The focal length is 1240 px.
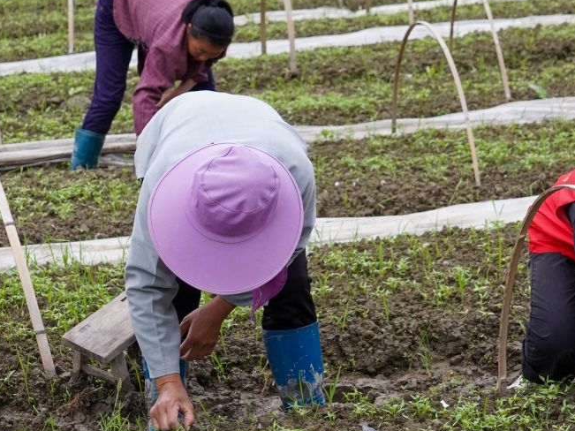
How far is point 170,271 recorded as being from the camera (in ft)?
10.3

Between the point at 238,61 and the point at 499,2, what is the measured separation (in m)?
2.94

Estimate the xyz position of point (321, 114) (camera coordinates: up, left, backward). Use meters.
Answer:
(0.57, -0.18, -7.07)

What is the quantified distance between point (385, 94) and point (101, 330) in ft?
13.3

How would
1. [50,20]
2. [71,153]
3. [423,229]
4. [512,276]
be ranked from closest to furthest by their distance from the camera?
[512,276] < [423,229] < [71,153] < [50,20]

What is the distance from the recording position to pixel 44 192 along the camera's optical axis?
578 cm

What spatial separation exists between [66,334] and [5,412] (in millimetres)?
362

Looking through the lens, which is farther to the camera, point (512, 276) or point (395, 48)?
point (395, 48)

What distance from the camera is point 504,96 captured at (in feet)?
24.0

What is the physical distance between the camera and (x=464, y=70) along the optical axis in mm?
8243

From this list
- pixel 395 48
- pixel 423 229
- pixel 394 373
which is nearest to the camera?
pixel 394 373

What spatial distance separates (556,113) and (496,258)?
243cm

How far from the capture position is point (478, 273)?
4.70 m

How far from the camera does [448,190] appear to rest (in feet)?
18.6

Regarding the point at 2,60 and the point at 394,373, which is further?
the point at 2,60

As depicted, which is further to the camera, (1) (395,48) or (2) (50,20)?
(2) (50,20)

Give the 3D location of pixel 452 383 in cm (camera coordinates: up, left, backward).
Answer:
(-51, -50, -383)

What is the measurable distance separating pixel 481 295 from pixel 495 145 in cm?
185

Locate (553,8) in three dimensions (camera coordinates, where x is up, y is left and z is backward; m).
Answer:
(1.63, -2.09, -10.07)

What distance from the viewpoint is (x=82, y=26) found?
32.9ft

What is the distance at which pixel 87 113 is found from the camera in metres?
6.06

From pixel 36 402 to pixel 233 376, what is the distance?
66 cm

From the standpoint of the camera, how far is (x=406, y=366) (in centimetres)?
430
